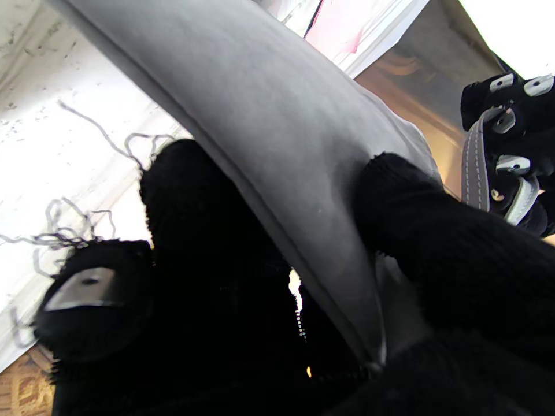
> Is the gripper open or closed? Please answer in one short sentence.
The gripper is partly open, with a gap between its black fingers.
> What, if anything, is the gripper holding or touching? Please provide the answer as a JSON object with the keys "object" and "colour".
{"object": "smooth, flexible sheet-like item", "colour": "grey"}
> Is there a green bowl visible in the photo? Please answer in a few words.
No, there is not.
> Could you work out the distance between the grey fabric at 277,132 and the spot at 147,110? Answer in a sentence.
That's roughly 19.1 centimetres.
> depth of the grey fabric at 277,132
Tell me briefly.
Around 8.7 centimetres.
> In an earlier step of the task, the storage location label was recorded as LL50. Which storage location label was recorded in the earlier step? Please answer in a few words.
Label LL50.
> which is deeper the spot at 304,175 or the spot at 82,59
Tell me briefly.
the spot at 82,59
